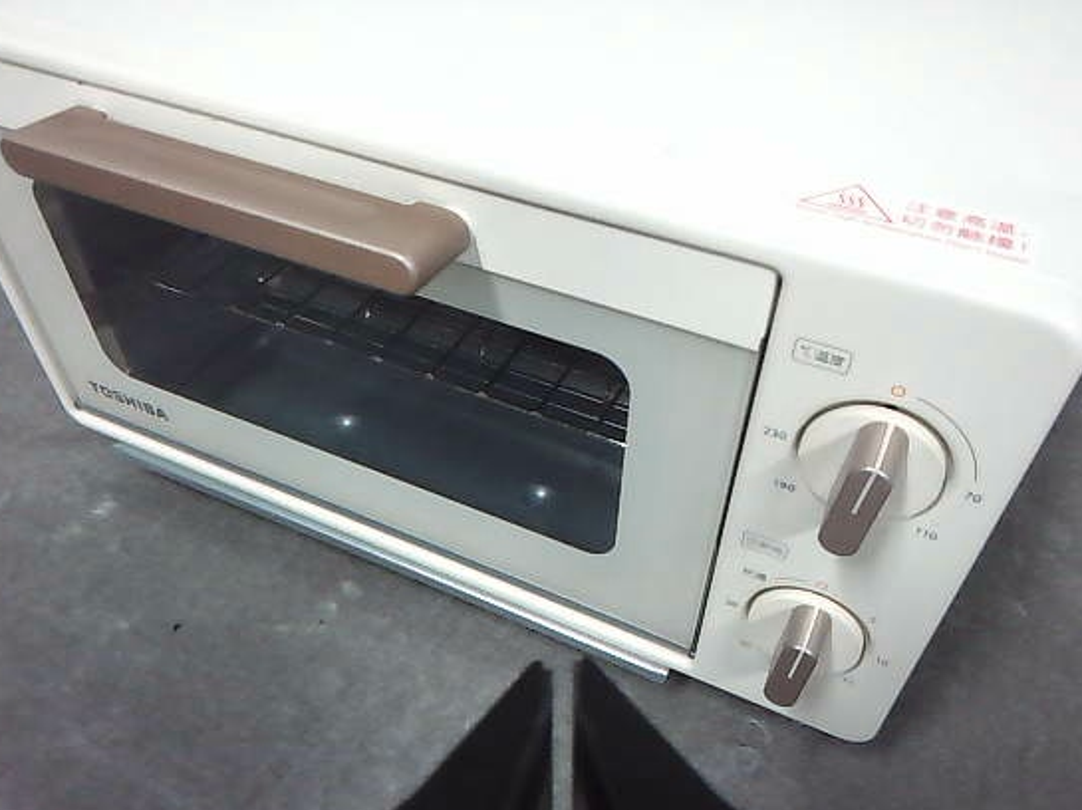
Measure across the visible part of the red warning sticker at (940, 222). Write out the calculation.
Actual size ~ 4.6 cm
Edge pixels: (821, 193), (1031, 245)
Apparent size = sqrt((1031 - 821)**2 + (245 - 193)**2) = 216 px
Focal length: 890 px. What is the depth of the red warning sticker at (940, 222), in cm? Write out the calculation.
Depth = focal length * actual size / apparent size = 890 * 4.6 / 216 = 19.0 cm
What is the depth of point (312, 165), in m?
0.237
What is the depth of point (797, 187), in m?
0.211
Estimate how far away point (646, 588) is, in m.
0.303
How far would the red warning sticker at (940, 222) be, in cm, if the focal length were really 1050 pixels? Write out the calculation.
Depth = focal length * actual size / apparent size = 1050 * 4.6 / 216 = 22.4 cm
